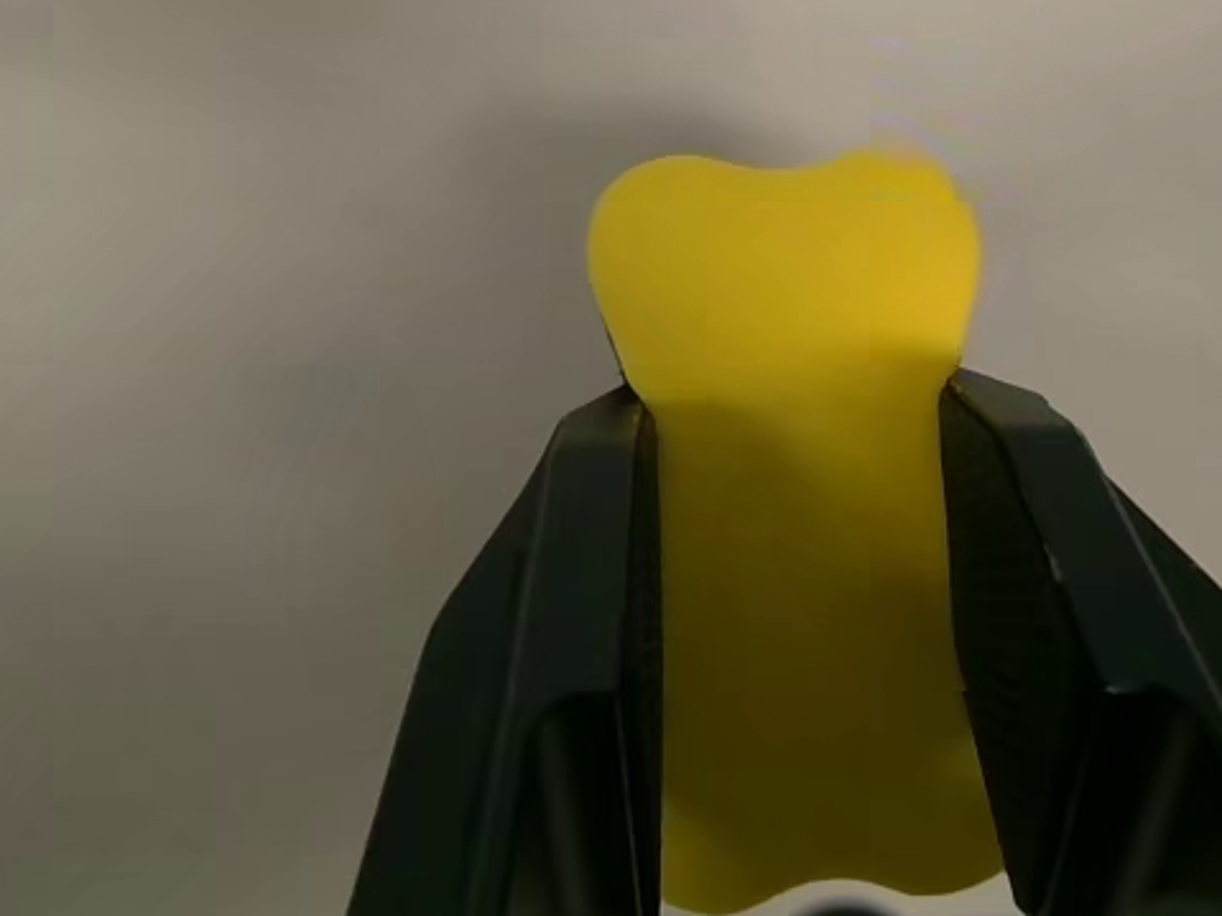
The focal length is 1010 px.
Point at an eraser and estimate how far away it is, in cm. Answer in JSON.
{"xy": [789, 480], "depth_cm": 8.8}
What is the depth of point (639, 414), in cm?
8.5
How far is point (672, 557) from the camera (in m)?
0.087
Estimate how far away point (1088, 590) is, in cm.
6.4
